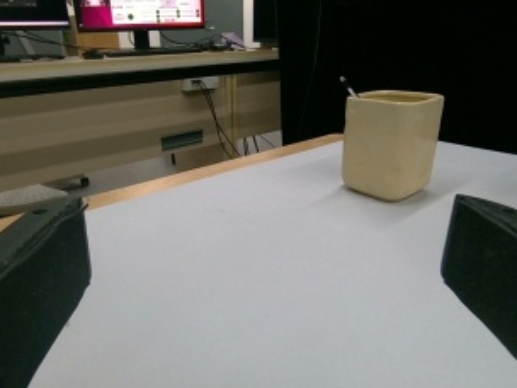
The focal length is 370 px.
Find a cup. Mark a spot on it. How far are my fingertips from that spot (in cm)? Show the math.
Where the fingertips would meet: pixel (256, 211), depth: about 11.4 cm
Cup: pixel (390, 142), depth: about 38.0 cm
Forward = object depth - fingertip depth = 38.0 - 11.4 = 26.6 cm
Right of the fingertips: about 16.1 cm
Down from the fingertips: about -5.4 cm
Distance = sqrt(forward^2 + right^2 + down^2) = sqrt(26.6^2 + 16.1^2 + (-5.4)^2) = 31.6 cm
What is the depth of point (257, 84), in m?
1.761
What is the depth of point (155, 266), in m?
0.311
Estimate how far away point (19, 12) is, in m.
1.461
